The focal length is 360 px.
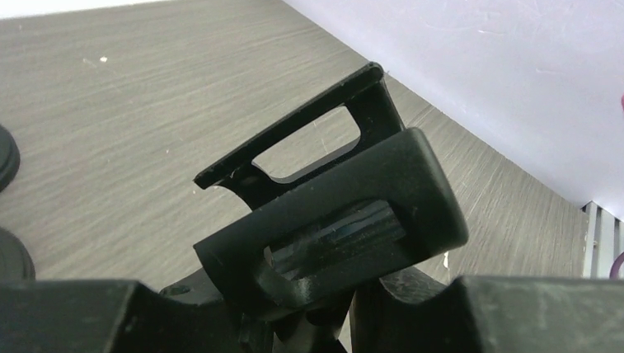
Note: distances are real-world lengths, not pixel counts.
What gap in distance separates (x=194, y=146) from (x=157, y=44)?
0.192m

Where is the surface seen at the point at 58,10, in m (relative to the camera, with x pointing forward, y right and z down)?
(0.454, -0.320, -0.209)

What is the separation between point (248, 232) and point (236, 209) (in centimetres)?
27.3

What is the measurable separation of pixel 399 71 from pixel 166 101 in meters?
0.412

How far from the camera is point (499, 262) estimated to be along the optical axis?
1.327 feet

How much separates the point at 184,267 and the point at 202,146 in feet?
0.464

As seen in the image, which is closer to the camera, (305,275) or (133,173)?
(305,275)

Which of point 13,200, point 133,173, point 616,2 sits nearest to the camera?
point 13,200

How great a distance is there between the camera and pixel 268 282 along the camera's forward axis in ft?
0.246

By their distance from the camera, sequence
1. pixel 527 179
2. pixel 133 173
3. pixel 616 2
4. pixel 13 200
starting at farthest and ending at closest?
pixel 527 179
pixel 616 2
pixel 133 173
pixel 13 200

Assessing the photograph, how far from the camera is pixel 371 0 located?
622 mm

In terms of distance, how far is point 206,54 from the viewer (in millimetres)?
496

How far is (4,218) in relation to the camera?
26.8 centimetres

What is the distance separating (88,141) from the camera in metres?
0.339

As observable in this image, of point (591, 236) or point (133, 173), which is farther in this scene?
point (591, 236)

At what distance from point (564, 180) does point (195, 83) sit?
579 mm

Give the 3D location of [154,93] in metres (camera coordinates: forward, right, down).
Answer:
(0.411, -0.180, -0.095)

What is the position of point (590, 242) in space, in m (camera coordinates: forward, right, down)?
(0.487, 0.393, 0.094)

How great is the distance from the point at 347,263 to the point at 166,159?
32.0 cm

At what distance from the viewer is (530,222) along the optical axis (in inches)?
18.73

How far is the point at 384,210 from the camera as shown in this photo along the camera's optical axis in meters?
0.070

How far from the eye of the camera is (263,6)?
0.656 meters

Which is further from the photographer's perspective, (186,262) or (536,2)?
(536,2)
